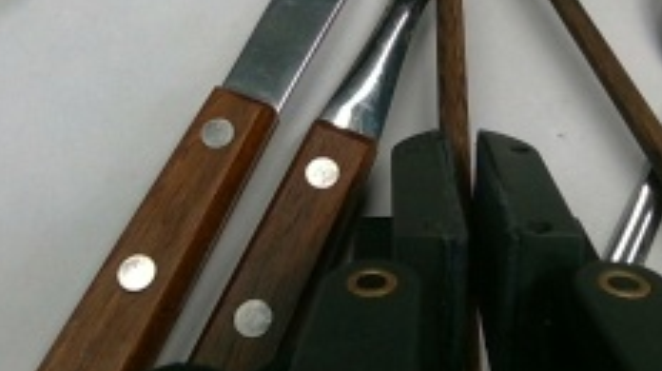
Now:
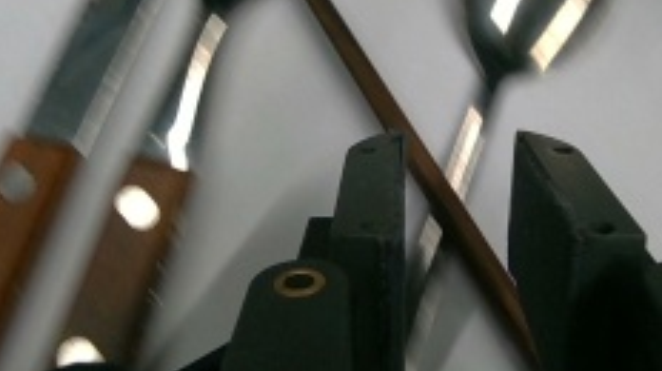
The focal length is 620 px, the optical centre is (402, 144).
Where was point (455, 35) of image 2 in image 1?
[658, 48]
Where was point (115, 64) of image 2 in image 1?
[312, 31]
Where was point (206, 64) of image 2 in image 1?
[399, 43]
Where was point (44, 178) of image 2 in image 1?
[241, 128]
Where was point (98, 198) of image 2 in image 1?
[284, 160]
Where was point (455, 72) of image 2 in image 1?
[653, 84]
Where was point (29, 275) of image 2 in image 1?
[216, 225]
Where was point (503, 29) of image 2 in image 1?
out of view
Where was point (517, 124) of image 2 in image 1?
out of view
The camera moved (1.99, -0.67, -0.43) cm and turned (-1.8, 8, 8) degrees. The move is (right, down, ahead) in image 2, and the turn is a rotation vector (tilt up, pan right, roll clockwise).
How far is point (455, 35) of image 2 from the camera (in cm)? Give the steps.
Match in image 1: (658, 48)
Lens distortion: small
Without the rotation = (658, 48) rotated by (1.8, -8, -8) degrees = (547, 5)
Disparity in x = 547 - 455 = 92 px
Pixels from centre = 547 - 402 = 145 px
Depth = (focal length * move right - pixels from centre * move ahead) / disparity = (620 * 1.99 - 145 * (-0.43)) / 92 = (1233.8 - (-62.35)) / 92 = 1296.15 / 92 = 14.1 cm
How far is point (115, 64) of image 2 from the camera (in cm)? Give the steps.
Match in image 1: (312, 31)
Lens distortion: small
Without the rotation = (312, 31) rotated by (1.8, -8, -8) degrees = (204, 27)
Disparity in x = 204 - 115 = 89 px
Pixels from centre = 204 - 402 = -198 px
Depth = (focal length * move right - pixels from centre * move ahead) / disparity = (620 * 1.99 - (-198) * (-0.43)) / 89 = (1233.8 - 85.14) / 89 = 1148.66 / 89 = 12.9 cm
